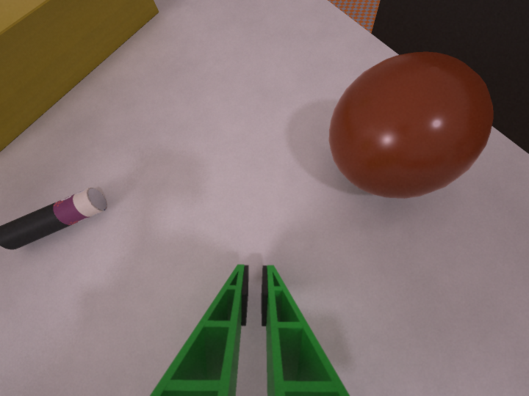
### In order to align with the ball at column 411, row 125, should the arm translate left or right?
Hmm, right.

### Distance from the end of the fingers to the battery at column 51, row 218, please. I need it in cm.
Around 11.0 cm to the battery at column 51, row 218.

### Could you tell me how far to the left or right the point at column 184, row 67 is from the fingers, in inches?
2.2 in left to line up with the point at column 184, row 67.

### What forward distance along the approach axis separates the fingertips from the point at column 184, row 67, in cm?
12.2 cm in the pointing direction.

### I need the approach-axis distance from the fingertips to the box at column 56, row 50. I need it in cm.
11.5 cm along the approach axis.

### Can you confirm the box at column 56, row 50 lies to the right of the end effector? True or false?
false

